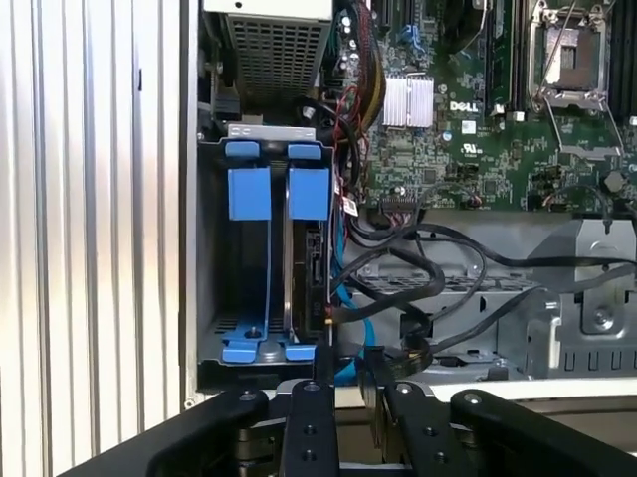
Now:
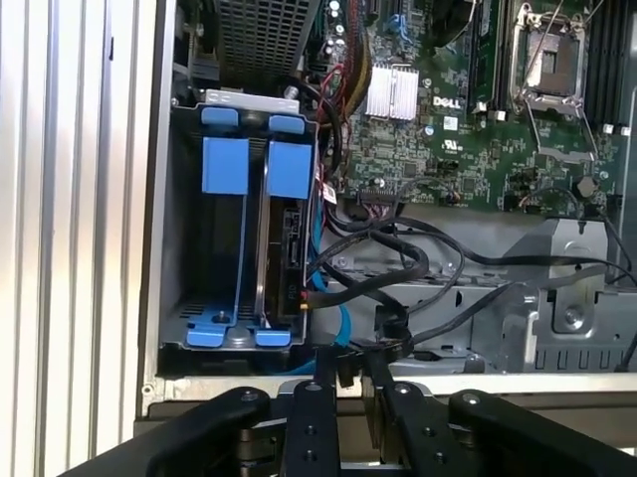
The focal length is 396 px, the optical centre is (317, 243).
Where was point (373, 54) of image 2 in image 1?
[387, 66]
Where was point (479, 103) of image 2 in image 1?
[496, 106]
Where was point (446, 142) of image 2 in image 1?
[465, 146]
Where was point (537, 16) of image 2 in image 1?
[554, 12]
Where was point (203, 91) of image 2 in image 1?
[225, 123]
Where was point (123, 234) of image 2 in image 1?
[159, 253]
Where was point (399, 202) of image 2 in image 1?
[420, 208]
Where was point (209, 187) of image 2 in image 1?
[235, 214]
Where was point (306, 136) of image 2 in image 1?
[323, 161]
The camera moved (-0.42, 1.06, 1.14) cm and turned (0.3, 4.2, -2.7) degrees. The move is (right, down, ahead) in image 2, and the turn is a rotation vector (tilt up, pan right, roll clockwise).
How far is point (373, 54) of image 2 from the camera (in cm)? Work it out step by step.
Match in image 1: (387, 66)
Lens distortion: small
Corrected for the turn = (387, 66) rotated by (-0.3, -4.2, 2.7) degrees = (365, 73)
Disparity in y = 73 − 54 = 19 px
Pixels from centre = 73 − 243 = -170 px
Depth = (focal length × move down − pixels from centre × move ahead) / disparity = (396 × 1.06 − (-170) × 1.14) / 19 = (419.76 − (-193.8)) / 19 = 613.56 / 19 = 32.3 cm
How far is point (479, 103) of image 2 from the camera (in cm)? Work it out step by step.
Match in image 1: (496, 106)
Lens distortion: small
Corrected for the turn = (496, 106) rotated by (-0.3, -4.2, 2.7) degrees = (468, 120)
Disparity in y = 120 − 103 = 17 px
Pixels from centre = 120 − 243 = -123 px
Depth = (focal length × move down − pixels from centre × move ahead) / disparity = (396 × 1.06 − (-123) × 1.14) / 17 = (419.76 − (-140.22)) / 17 = 559.98 / 17 = 32.9 cm
